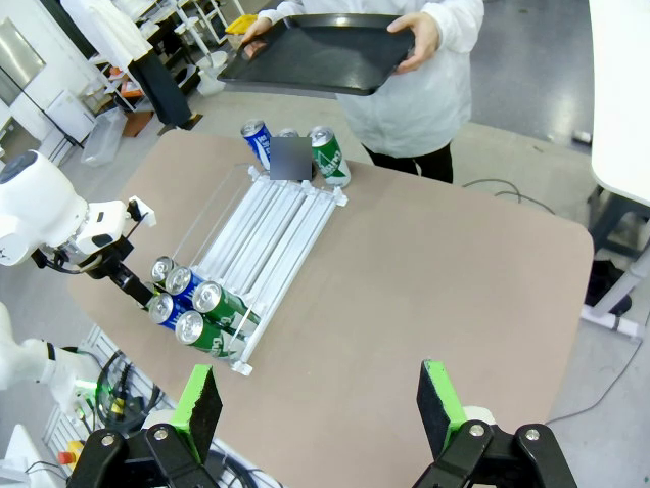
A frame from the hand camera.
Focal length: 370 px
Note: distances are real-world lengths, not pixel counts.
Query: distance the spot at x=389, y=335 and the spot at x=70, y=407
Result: Going straight from the spot at x=389, y=335 to the spot at x=70, y=407 covers 34.4 in.
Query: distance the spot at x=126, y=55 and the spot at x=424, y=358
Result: Going straight from the spot at x=126, y=55 to the spot at x=424, y=358 covers 94.7 in.
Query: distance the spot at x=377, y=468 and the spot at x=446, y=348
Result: Going straight from the spot at x=377, y=468 to the spot at x=446, y=348 covers 8.2 in.
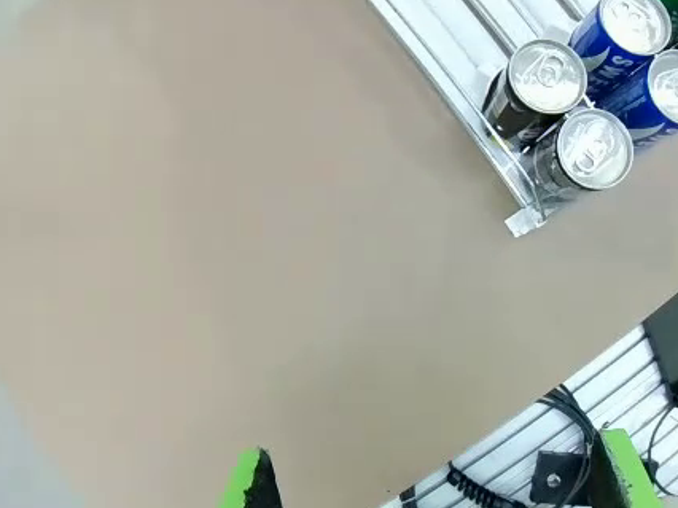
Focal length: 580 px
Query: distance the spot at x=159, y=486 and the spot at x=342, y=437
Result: Going straight from the spot at x=159, y=486 to the spot at x=342, y=437 covers 7.0 in.
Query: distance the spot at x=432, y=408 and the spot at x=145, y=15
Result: Going straight from the spot at x=432, y=408 to the spot at x=145, y=15 covers 17.3 in.
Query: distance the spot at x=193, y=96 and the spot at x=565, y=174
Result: Going straight from the spot at x=193, y=96 to the spot at x=565, y=174 covers 12.6 in.
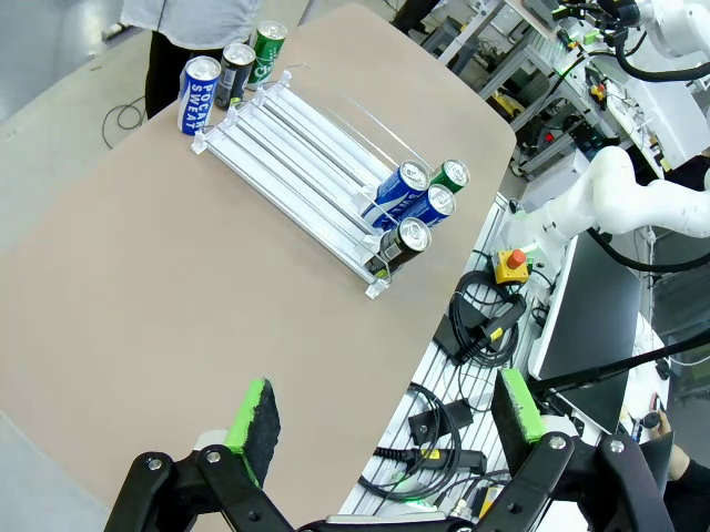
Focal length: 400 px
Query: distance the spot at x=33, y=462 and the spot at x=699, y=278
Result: Going straight from the spot at x=33, y=462 to the spot at x=699, y=278 covers 168.2 in.
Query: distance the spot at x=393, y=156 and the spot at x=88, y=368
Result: Going straight from the spot at x=393, y=156 to the spot at x=88, y=368 covers 25.2 in.
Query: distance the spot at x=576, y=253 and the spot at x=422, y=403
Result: Going straight from the spot at x=576, y=253 to the spot at x=422, y=403 covers 26.7 in.
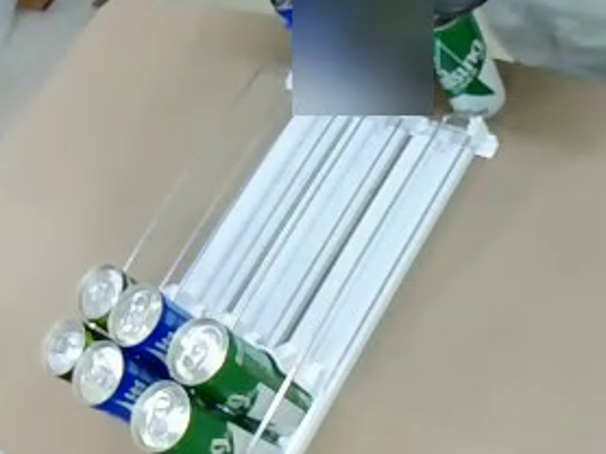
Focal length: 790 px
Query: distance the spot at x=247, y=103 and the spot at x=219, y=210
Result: Going straight from the spot at x=247, y=103 to the spot at x=219, y=210 covers 5.4 in.
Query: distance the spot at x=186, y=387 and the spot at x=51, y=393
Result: Going straight from the spot at x=186, y=387 to the spot at x=51, y=393 covers 12.7 in.
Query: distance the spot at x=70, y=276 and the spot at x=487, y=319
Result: Going straight from the spot at x=70, y=276 to the spot at x=487, y=319 covers 19.4 in.
